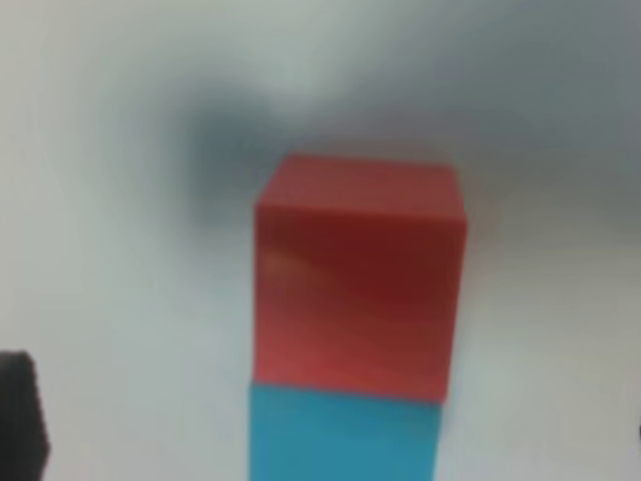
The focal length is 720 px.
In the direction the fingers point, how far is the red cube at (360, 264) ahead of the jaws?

3.2 cm

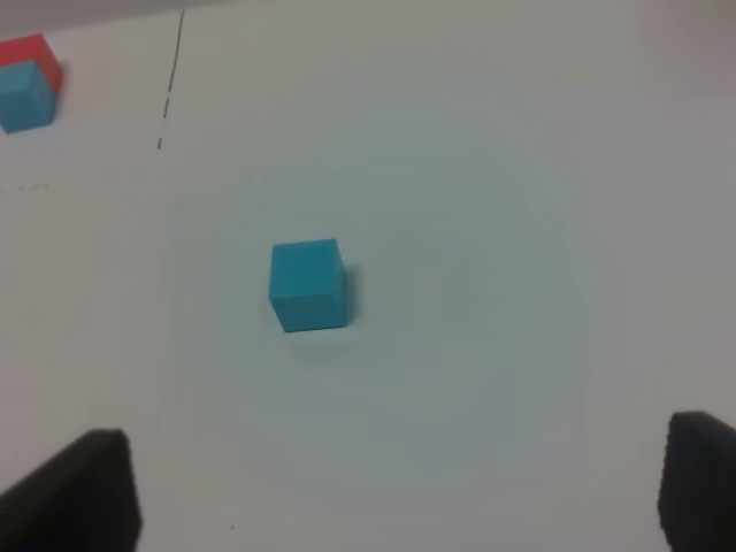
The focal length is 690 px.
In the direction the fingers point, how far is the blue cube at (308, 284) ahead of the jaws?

27.4 cm

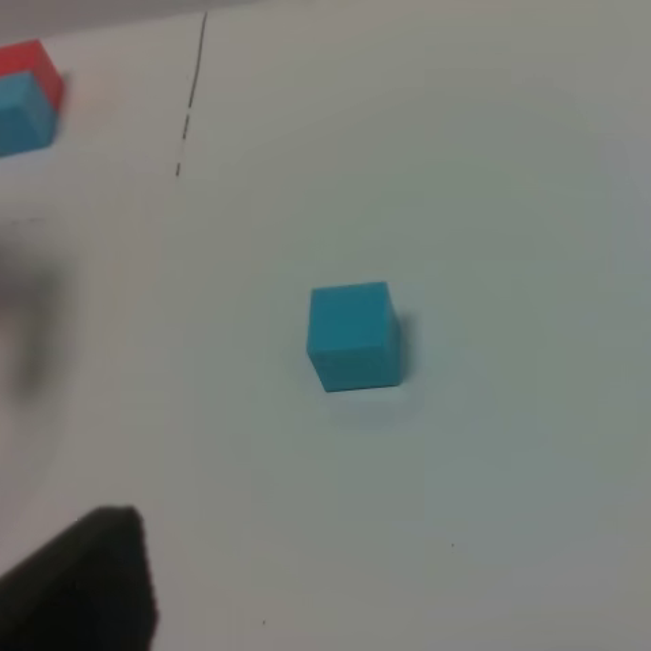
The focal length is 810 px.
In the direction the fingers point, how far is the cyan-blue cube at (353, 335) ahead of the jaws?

27.4 cm

